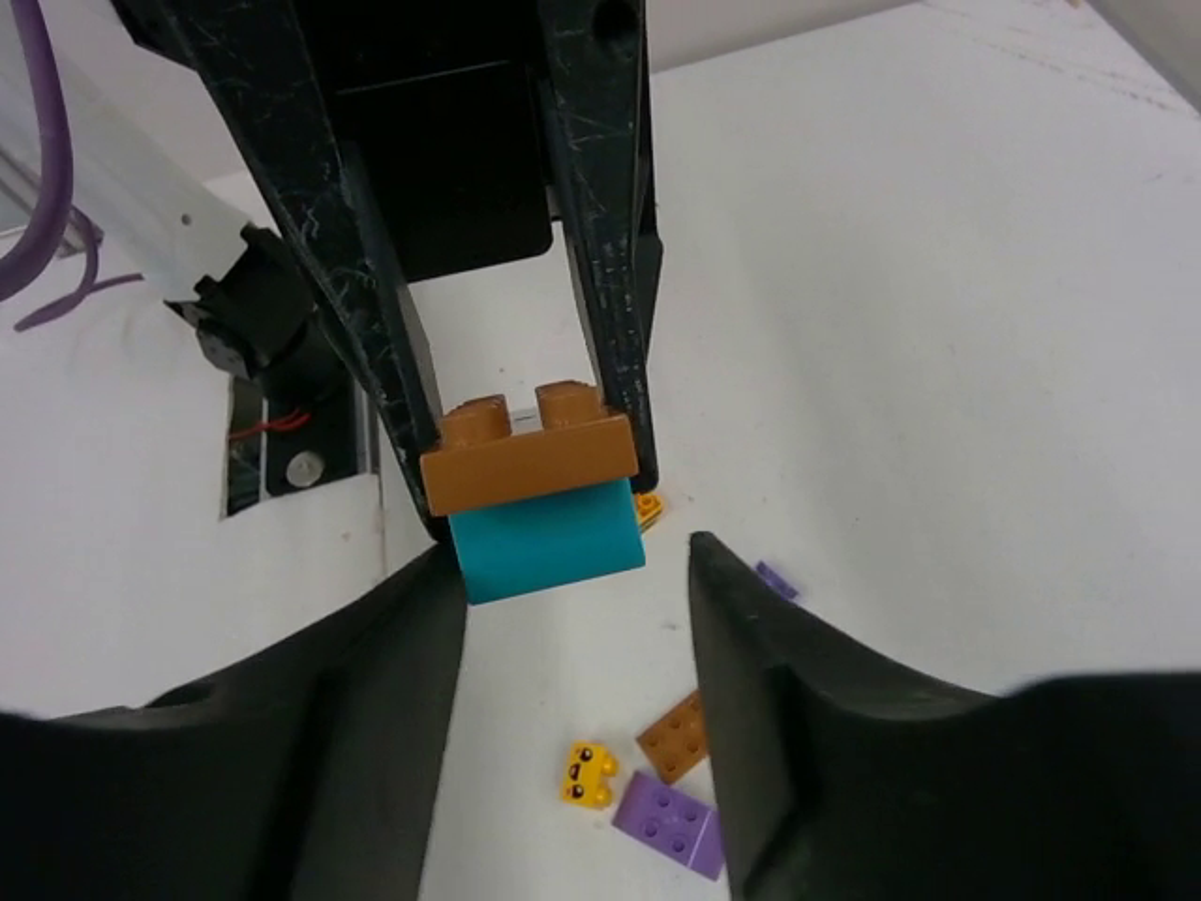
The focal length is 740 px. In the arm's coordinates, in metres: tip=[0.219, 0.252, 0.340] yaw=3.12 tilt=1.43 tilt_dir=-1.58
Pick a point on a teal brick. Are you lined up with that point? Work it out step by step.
Teal brick: pixel (543, 535)
Where the gripper would land, going straight down: (578, 551)
Gap right in the image ≈ -0.002 m
Gap up in the image ≈ -0.008 m, ignoring height (the point only appears above the landing spot because of the viewpoint)
Image right, in the arm's axes = (cos(yaw), sin(yaw)) = (cos(3.12), sin(3.12)) = (-1.000, 0.022)
Image up, in the arm's axes = (-sin(yaw), cos(yaw)) = (-0.022, -1.000)
Move = gap right × image right + gap up × image up = -0.002 × (-1.000, 0.022) + (-0.008) × (-0.022, -1.000) = (0.002, 0.008) m
Target = tip + move = (0.219, 0.252) + (0.002, 0.008) = (0.221, 0.260) m
Length of the move = √(0.002² + 0.008²) = 0.008 m
Lined up (within 0.02 m)? 0.008 < 0.02, so yes
